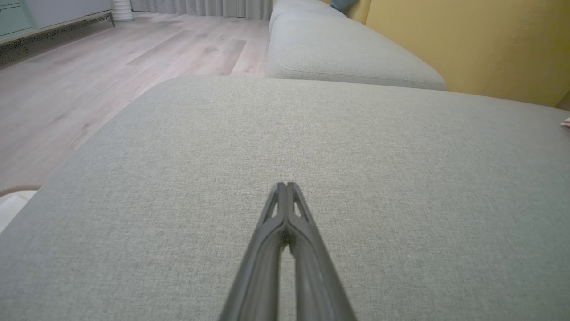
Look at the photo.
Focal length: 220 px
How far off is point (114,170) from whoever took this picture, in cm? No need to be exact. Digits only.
23
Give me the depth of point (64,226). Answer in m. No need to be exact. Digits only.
0.18
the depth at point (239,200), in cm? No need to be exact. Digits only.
20
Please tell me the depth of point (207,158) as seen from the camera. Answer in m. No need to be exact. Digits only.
0.24
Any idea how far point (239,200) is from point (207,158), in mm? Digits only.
71
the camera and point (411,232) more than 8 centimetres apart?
Yes
